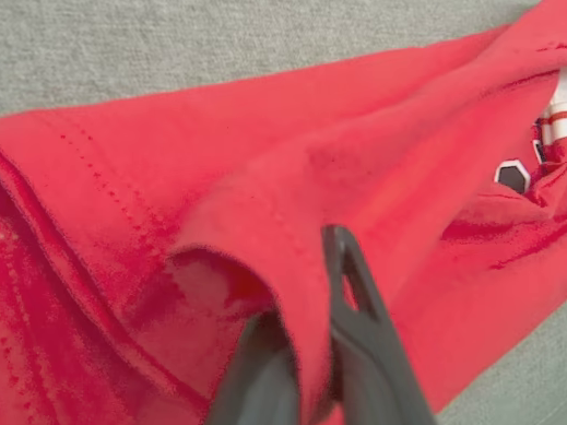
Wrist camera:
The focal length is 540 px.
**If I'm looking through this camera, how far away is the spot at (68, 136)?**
Approx. 4.7 in.

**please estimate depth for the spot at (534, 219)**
Approx. 8.5 in.

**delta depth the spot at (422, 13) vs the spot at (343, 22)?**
Approx. 1.4 in.

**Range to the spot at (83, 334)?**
Approx. 4.6 in.

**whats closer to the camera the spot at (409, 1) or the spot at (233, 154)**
The spot at (233, 154).

